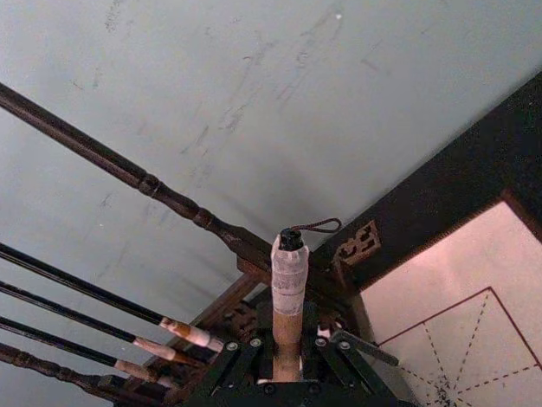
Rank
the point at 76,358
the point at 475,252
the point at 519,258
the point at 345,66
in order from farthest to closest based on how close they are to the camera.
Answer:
the point at 76,358, the point at 345,66, the point at 475,252, the point at 519,258

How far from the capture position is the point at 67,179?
1.137ft

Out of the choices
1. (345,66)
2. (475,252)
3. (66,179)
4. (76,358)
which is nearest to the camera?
(475,252)

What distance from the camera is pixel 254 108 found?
0.30m

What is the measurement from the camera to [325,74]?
0.28 m

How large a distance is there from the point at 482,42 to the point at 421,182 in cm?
12.2

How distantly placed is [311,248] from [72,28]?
312 millimetres

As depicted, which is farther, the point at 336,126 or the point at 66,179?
the point at 66,179

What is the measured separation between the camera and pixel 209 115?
1.003ft

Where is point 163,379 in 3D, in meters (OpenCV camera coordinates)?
(-0.103, 0.169, 0.324)

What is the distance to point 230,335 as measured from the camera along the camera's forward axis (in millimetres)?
304

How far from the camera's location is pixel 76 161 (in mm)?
333

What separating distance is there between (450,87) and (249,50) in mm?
174

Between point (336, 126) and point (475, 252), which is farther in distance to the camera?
point (336, 126)

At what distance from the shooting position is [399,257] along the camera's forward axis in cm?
29.1

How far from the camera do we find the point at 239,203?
0.37 metres

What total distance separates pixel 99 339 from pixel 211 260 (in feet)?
0.89

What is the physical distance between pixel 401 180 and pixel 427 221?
2.65 inches

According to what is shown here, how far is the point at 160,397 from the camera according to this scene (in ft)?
1.20

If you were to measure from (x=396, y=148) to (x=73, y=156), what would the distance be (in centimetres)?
31.4

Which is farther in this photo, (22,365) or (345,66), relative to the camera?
(22,365)

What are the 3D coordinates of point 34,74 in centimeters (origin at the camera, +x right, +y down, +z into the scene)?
(-19.7, -10.8, 28.0)

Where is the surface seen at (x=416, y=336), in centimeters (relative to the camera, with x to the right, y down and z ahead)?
(10.3, 9.5, 24.1)
